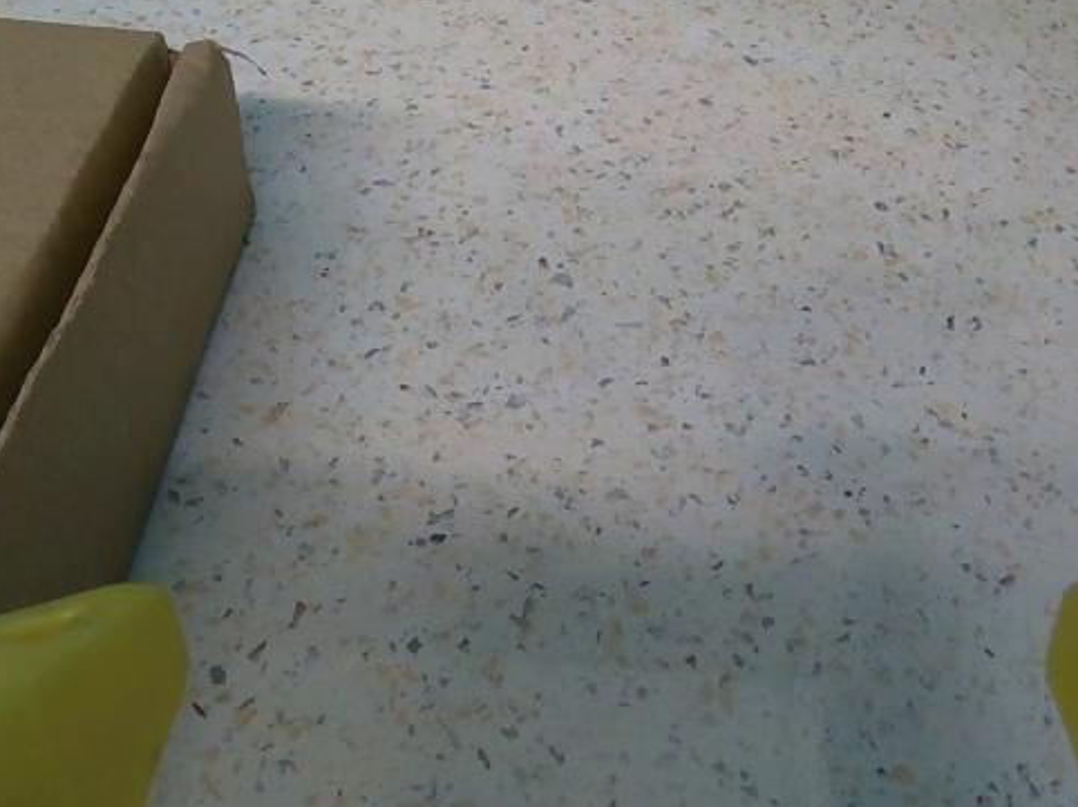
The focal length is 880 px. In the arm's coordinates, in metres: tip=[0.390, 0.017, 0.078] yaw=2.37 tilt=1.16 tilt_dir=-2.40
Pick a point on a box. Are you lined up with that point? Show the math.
Box: pixel (5, 240)
Spot straight below the gripper: (569, 772)
Gap right in the picture ≈ -0.094 m
Gap up in the picture ≈ 0.062 m
Picture right, in the arm's axes = (cos(yaw), sin(yaw)) = (cos(2.37), sin(2.37)) = (-0.717, 0.697)
Picture up, in the arm's axes = (-sin(yaw), cos(yaw)) = (-0.697, -0.717)
Move = gap right × picture right + gap up × picture up = -0.094 × (-0.717, 0.697) + 0.062 × (-0.697, -0.717) = (0.024, -0.110) m
Target = tip + move = (0.390, 0.017) + (0.024, -0.110) = (0.414, -0.093) m
Distance to move = √(0.024² + (-0.110)²) = 0.113 m
Lined up (within 0.02 m)? 0.113 ≥ 0.02, so no
